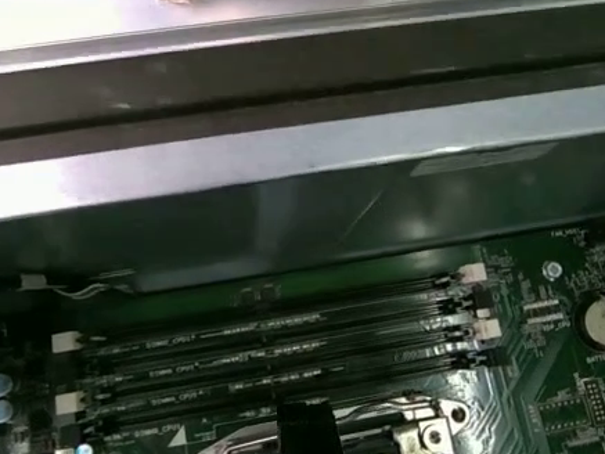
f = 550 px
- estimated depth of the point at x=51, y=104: 65 millimetres
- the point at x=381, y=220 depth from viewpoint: 164 millimetres
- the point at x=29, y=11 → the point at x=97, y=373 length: 174 millimetres
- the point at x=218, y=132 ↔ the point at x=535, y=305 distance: 191 millimetres
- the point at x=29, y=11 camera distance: 250 millimetres
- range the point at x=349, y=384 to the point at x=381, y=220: 74 millimetres
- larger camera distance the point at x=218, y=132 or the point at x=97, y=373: The point at x=97, y=373
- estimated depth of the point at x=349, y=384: 206 millimetres
